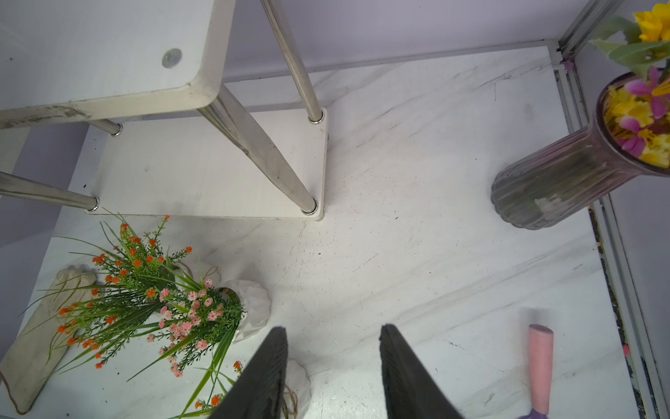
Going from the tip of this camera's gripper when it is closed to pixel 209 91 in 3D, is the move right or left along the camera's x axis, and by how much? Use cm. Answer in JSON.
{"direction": "left", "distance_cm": 6.7}

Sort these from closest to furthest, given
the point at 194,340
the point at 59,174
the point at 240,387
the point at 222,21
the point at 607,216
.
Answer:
the point at 240,387, the point at 222,21, the point at 194,340, the point at 607,216, the point at 59,174

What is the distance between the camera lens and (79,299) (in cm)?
48.5

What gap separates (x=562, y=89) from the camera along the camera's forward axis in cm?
44.3

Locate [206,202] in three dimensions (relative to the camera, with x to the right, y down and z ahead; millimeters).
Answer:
(-228, -4, 433)

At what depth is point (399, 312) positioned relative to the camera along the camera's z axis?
38.6cm

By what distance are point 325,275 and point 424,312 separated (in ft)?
0.56

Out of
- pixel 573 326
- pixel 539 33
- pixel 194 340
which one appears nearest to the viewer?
pixel 194 340

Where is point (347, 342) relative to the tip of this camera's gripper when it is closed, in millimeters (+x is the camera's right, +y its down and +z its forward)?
(27, 161, 293)

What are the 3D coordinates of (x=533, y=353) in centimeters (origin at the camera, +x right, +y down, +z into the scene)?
(28.0, 19.2, 32.4)

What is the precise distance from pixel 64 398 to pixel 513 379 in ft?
2.59

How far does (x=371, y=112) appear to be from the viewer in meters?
0.49

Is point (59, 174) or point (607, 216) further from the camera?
point (59, 174)

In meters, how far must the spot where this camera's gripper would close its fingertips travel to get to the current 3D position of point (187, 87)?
0.13

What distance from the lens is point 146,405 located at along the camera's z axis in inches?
16.48

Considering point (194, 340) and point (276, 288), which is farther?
point (276, 288)

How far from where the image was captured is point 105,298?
335 millimetres

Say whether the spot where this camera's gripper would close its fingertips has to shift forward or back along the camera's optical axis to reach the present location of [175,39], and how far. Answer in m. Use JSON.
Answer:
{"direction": "forward", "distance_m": 0.034}

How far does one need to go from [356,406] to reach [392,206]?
0.30 m

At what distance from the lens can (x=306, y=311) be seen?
0.41 metres

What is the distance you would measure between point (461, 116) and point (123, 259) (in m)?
0.62

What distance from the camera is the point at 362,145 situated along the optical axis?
479 mm

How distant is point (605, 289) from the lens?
0.34 meters

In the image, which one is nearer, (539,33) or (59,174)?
(539,33)

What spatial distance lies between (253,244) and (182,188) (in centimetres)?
16.8

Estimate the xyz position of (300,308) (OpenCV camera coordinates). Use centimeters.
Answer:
(-5.4, 17.1, 41.6)

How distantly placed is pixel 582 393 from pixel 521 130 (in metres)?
0.38
